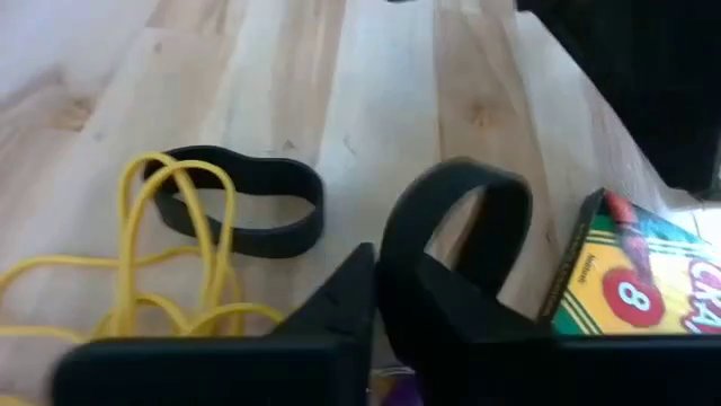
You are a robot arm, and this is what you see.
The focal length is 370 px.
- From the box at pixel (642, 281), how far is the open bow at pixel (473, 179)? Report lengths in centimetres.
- around 6.1cm
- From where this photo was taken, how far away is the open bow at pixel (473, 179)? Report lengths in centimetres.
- around 10.4cm
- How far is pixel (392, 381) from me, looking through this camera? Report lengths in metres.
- around 0.095m
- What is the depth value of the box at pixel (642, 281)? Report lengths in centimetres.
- around 11.0cm
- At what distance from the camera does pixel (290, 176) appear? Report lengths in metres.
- around 0.124m
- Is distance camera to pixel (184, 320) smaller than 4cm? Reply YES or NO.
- NO
